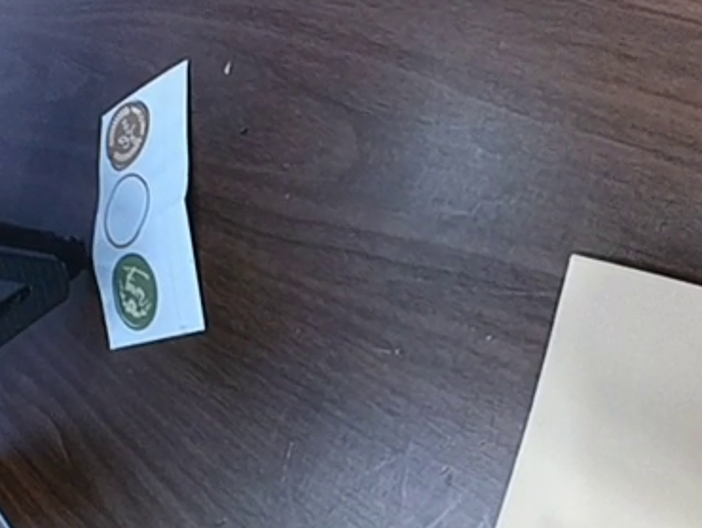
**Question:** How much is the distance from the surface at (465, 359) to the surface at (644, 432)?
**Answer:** 0.053 m

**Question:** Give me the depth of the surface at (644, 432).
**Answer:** 0.140 m

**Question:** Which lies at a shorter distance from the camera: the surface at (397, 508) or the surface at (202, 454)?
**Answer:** The surface at (397, 508)

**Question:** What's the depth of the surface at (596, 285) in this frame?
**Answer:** 0.151 m

